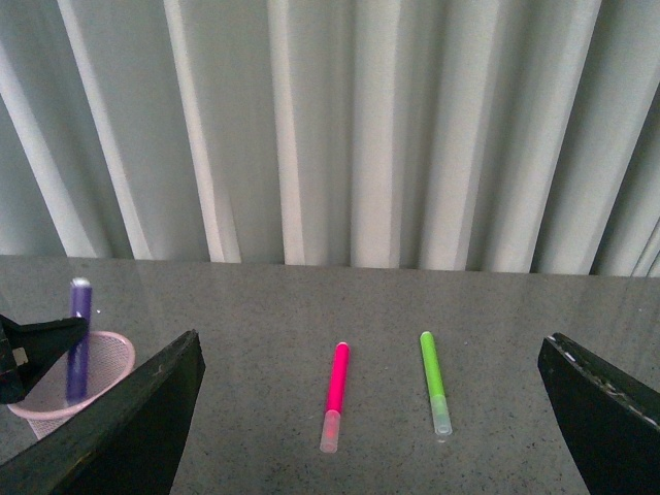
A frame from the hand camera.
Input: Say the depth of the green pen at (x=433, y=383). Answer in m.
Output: About 0.425m
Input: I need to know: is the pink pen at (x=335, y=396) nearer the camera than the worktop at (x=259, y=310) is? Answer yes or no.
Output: Yes
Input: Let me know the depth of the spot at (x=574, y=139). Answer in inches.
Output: About 21.6in
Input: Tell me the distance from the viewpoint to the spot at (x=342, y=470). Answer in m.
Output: About 0.356m
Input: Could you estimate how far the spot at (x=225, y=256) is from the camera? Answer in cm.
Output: About 66.2cm
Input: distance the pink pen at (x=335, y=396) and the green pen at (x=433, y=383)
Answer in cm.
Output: About 10.3cm
